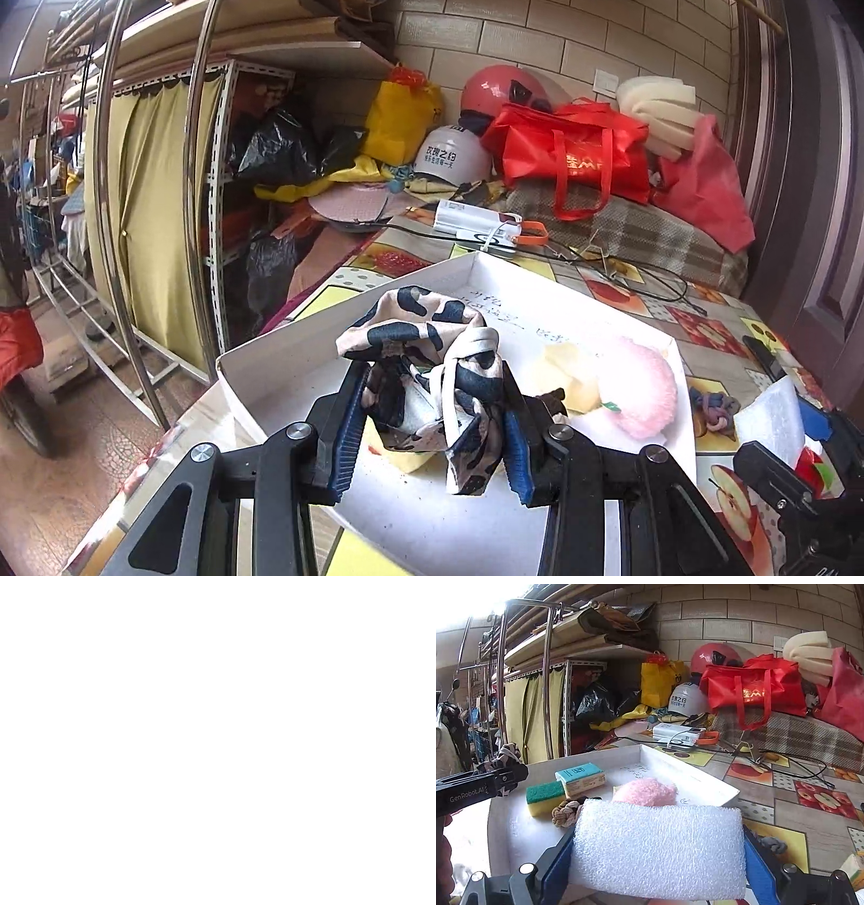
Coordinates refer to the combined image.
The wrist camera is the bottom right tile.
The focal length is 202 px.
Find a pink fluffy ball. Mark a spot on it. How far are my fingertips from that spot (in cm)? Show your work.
Where the fingertips would meet: pixel (660, 826), depth: about 12.9 cm
Pink fluffy ball: pixel (646, 792), depth: about 20.3 cm
Ahead = object depth - fingertip depth = 20.3 - 12.9 = 7.4 cm
Right of the fingertips: about -1.3 cm
Down from the fingertips: about -1.6 cm
Total distance = sqrt(ahead^2 + right^2 + down^2) = sqrt(7.4^2 + (-1.3)^2 + (-1.6)^2) = 7.7 cm
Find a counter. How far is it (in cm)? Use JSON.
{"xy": [791, 844], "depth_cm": 21.4}
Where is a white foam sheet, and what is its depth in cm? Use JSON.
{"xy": [661, 847], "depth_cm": 9.3}
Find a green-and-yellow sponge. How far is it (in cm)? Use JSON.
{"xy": [545, 800], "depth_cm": 23.7}
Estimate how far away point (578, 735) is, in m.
1.10
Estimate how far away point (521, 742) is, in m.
1.30
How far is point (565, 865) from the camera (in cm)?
8.1
